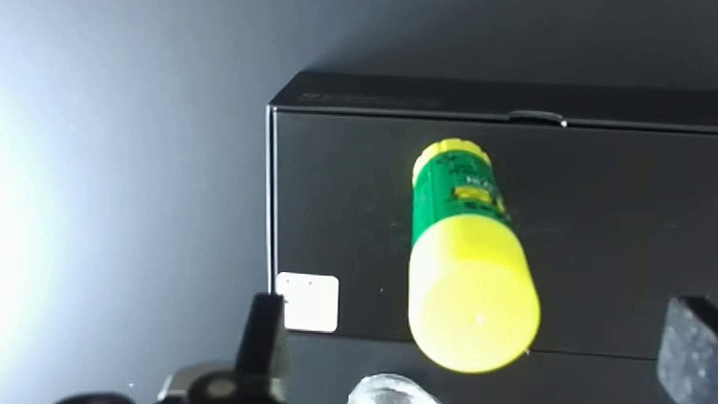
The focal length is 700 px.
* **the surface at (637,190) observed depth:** 26.6 centimetres.
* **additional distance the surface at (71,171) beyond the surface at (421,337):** 19.4 centimetres.
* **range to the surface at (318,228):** 28.2 centimetres.
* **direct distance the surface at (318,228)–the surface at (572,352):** 11.8 centimetres.
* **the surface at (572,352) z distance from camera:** 29.2 centimetres.
